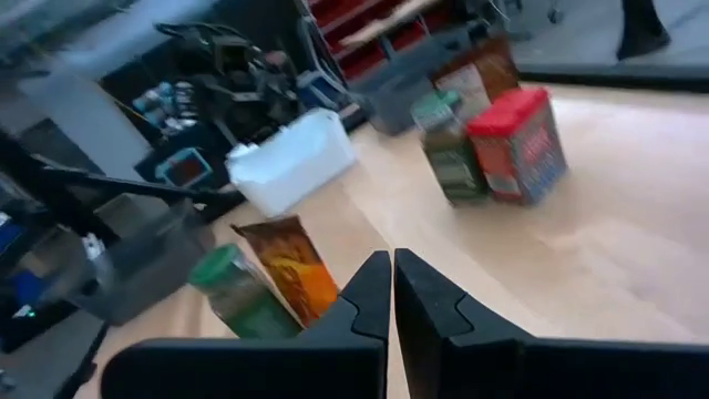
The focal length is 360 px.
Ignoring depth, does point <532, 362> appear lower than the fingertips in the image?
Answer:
yes
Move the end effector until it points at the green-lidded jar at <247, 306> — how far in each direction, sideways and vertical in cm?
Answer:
left by 9.4, down by 11.7
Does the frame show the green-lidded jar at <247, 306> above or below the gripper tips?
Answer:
below
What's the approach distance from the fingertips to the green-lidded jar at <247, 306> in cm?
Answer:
13.4
